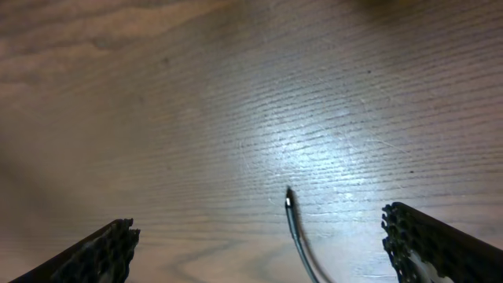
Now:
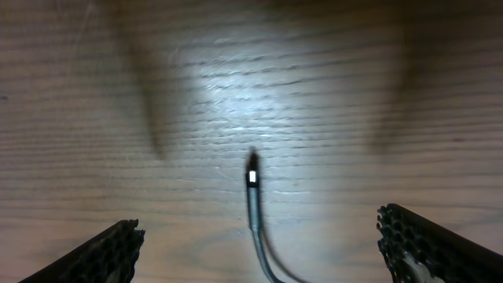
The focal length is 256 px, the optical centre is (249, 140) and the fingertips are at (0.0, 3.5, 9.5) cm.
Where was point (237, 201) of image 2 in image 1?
[285, 222]
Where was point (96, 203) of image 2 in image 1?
[202, 226]
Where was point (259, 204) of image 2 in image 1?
[298, 223]
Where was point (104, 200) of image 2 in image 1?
[207, 224]
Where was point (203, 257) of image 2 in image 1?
[270, 268]
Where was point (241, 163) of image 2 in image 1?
[283, 195]
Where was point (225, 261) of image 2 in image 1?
[285, 273]
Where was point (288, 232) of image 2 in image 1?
[323, 246]
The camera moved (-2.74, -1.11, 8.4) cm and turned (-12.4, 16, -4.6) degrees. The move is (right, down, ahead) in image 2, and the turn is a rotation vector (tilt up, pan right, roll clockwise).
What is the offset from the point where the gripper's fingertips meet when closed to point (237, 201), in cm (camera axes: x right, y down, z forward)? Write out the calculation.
Match in image 1: (285, 222)
Lens distortion: small
Without the rotation = (285, 222) rotated by (12.4, -16, 4.6) degrees = (209, 164)
Parallax in y = 164 - 201 = -37 px
Pixels from centre = 164 - 140 = 24 px
Depth = (focal length * move down - pixels from centre * move ahead) / parallax = (256 * (-1.11) - 24 * 8.4) / (-37) = (-284.16 - 201.6) / (-37) = -485.76 / (-37) = 13.1 cm
Right of the camera = (x - centre x) * depth / focal length = (237 - 249) * 13.1 / 256 = -0.6 cm
Down from the camera = (y - centre y) * depth / focal length = (201 - 140) * 13.1 / 256 = 3.1 cm
From the fingertips = (right, down, depth) - fingertips = (-0.6, 3.1, 13.1) - (0.0, 3.5, 9.5) = (-0.6, -0.4, 3.6) cm
Would closing now pinch that exact spot? no
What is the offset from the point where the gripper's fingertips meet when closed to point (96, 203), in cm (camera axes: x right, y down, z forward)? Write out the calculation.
Match in image 1: (202, 226)
Lens distortion: small
Without the rotation = (202, 226) rotated by (12.4, -16, 4.6) degrees = (121, 166)
Parallax in y = 166 - 203 = -37 px
Pixels from centre = 166 - 140 = 26 px
Depth = (focal length * move down - pixels from centre * move ahead) / parallax = (256 * (-1.11) - 26 * 8.4) / (-37) = (-284.16 - 218.4) / (-37) = -502.56 / (-37) = 13.6 cm
Right of the camera = (x - centre x) * depth / focal length = (96 - 249) * 13.6 / 256 = -8.1 cm
Down from the camera = (y - centre y) * depth / focal length = (203 - 140) * 13.6 / 256 = 3.3 cm
From the fingertips = (right, down, depth) - fingertips = (-8.1, 3.3, 13.6) - (0.0, 3.5, 9.5) = (-8.1, -0.2, 4.1) cm
Would closing now pinch that exact spot? no
